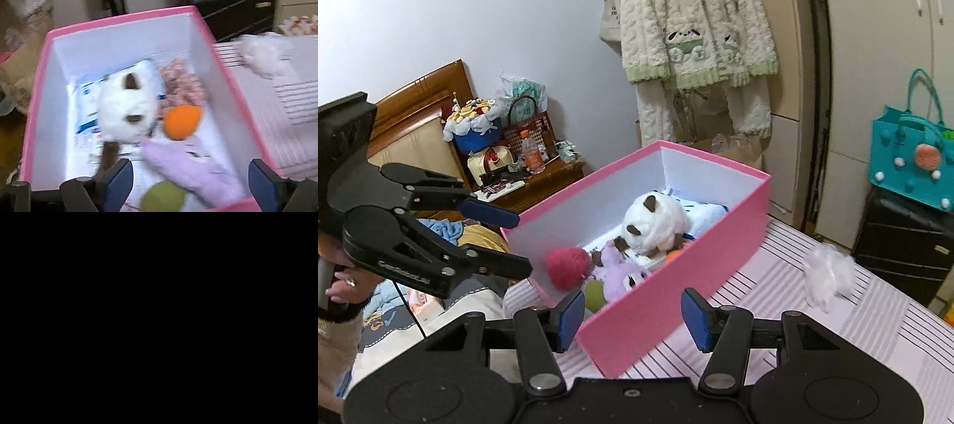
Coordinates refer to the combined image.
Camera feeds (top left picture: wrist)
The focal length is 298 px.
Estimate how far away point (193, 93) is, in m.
0.38
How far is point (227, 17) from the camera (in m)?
0.99
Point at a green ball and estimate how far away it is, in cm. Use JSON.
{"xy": [162, 200], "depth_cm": 27.3}
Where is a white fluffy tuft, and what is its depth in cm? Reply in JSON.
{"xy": [261, 55], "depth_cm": 43.4}
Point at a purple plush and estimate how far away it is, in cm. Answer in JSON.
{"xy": [193, 168], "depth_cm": 27.0}
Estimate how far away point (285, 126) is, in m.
0.38
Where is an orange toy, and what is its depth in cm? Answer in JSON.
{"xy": [182, 121], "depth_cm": 34.4}
